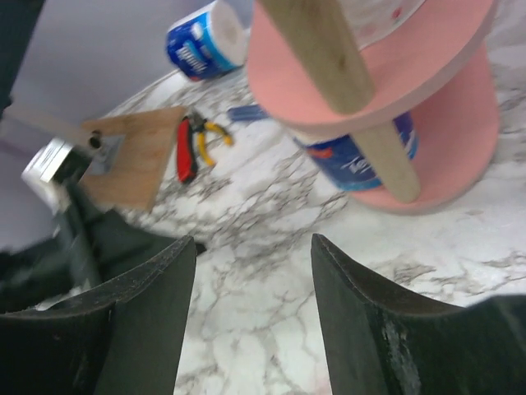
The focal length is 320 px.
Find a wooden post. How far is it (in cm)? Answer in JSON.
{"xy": [313, 26], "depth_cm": 14.4}
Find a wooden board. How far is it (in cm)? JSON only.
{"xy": [130, 187], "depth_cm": 64.5}
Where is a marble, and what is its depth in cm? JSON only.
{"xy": [256, 207], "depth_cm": 46.6}
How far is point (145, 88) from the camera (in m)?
0.789
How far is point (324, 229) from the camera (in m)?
0.397
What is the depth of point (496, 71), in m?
0.351
